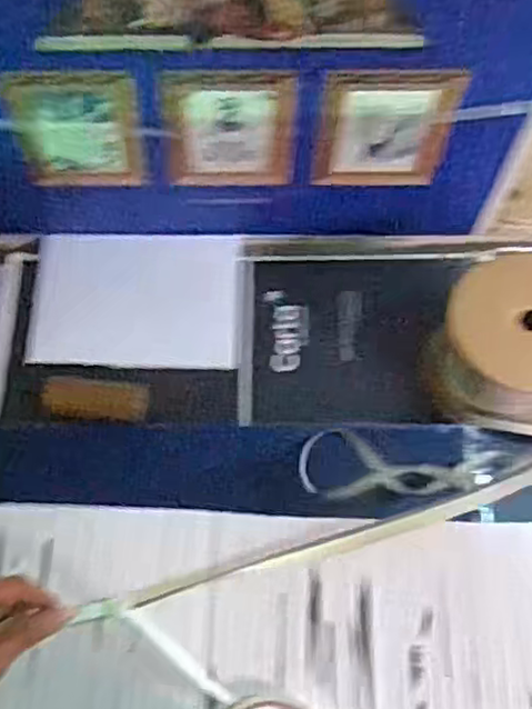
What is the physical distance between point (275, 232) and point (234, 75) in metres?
0.242

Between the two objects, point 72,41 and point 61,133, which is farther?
point 61,133

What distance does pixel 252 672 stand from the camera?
507 millimetres

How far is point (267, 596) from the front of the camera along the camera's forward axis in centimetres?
52.6

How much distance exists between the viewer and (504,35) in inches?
26.13

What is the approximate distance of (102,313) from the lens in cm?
85.1

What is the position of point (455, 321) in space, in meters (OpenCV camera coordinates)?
(0.182, -0.029, 0.719)

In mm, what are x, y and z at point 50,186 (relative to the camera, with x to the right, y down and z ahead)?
(-249, -191, 842)

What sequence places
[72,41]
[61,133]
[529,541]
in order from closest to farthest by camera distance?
1. [529,541]
2. [72,41]
3. [61,133]

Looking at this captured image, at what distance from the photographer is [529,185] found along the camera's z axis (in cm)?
82.3

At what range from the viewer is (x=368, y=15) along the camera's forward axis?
25.52 inches

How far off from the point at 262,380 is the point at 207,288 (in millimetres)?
139

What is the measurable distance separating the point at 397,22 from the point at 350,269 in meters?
0.290

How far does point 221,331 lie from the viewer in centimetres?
83.9

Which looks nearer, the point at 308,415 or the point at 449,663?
the point at 449,663

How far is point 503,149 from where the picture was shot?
0.789 metres

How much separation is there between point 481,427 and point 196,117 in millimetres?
424

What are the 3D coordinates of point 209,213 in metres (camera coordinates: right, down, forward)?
(-0.069, -0.165, 0.887)

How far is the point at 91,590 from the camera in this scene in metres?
0.528

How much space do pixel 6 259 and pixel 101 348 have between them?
0.171 metres

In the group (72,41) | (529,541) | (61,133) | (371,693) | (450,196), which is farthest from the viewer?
(450,196)

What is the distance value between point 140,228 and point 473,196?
0.387m
